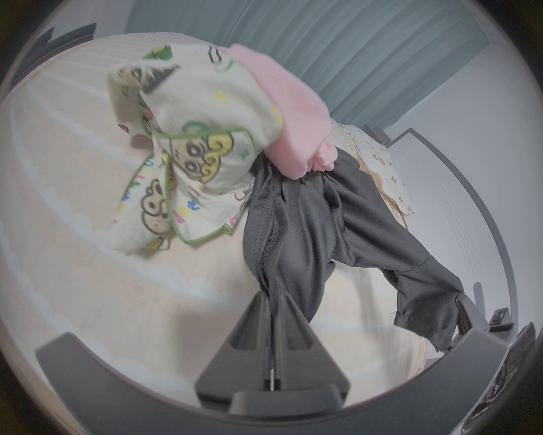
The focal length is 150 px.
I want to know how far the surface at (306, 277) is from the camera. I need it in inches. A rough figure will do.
5
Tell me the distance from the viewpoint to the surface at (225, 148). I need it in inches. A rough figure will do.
3
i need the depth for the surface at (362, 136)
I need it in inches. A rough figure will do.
30
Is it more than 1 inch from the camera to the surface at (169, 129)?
Yes.
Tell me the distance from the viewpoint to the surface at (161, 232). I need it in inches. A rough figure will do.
3
